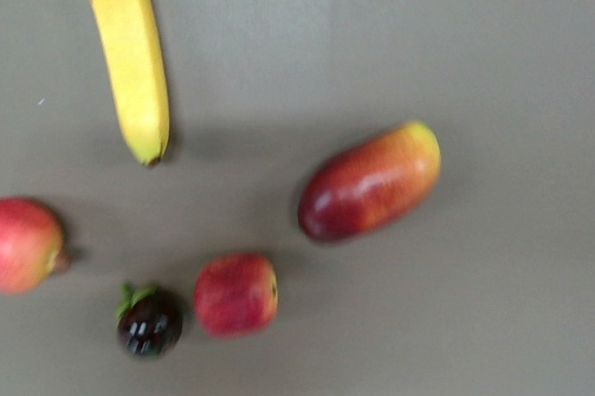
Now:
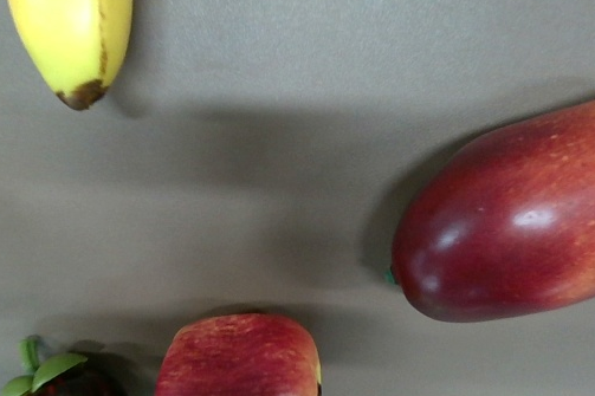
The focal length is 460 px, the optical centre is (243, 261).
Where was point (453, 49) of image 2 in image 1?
[317, 120]
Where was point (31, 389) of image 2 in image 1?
[130, 305]
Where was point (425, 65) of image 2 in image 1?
[305, 128]
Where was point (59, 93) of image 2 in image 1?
[142, 164]
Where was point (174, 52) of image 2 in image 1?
[189, 134]
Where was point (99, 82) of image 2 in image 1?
[160, 155]
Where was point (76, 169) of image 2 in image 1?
[145, 192]
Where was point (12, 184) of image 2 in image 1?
[114, 202]
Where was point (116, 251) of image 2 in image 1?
[167, 231]
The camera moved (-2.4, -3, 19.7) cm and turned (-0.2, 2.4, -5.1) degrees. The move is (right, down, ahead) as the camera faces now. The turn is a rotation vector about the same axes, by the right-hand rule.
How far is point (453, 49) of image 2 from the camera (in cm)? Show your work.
Match in image 1: (317, 120)
Lens distortion: small
Corrected for the turn = (317, 120) rotated by (0.2, -2.4, 5.1) degrees = (310, 125)
Shift in x = 310 − 453 = -143 px
Pixels from centre = 310 − 243 = 67 px
Depth = (focal length × move right − pixels from centre × move ahead) / shift = (460 × (-2.4) − 67 × 19.7) / (-143) = (-1104 − 1319.9) / (-143) = -2423.9 / (-143) = 17.0 cm
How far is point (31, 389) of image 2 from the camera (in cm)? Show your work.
Match in image 1: (130, 305)
Lens distortion: small
Corrected for the turn = (130, 305) rotated by (0.2, -2.4, 5.1) degrees = (106, 293)
Shift in y = 293 − 389 = -96 px
Pixels from centre = 293 − 261 = 32 px
Depth = (focal length × move down − pixels from centre × move ahead) / shift = (460 × (-3) − 32 × 19.7) / (-96) = (-1380 − 630.4) / (-96) = -2010.4 / (-96) = 20.9 cm
